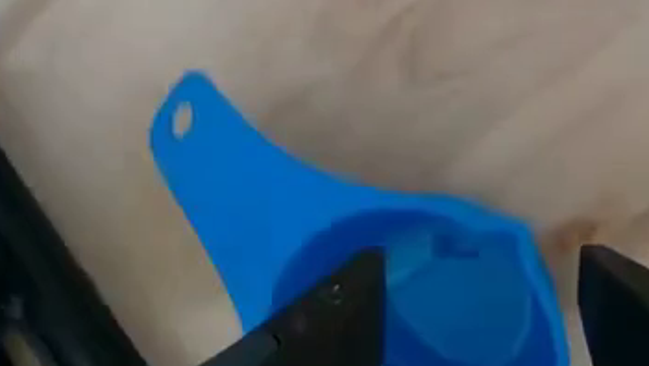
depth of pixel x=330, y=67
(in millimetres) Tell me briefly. In this image, the depth of pixel x=330, y=67 is roughly 192 millimetres.
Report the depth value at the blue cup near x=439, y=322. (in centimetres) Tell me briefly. In camera coordinates, the blue cup near x=439, y=322 has a depth of 18.0 centimetres.
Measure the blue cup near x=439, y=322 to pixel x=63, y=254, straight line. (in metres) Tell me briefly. The direct distance between the blue cup near x=439, y=322 and pixel x=63, y=254 works out to 0.143 metres.
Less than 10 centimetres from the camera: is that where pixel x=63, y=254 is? No.
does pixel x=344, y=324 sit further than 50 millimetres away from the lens Yes.
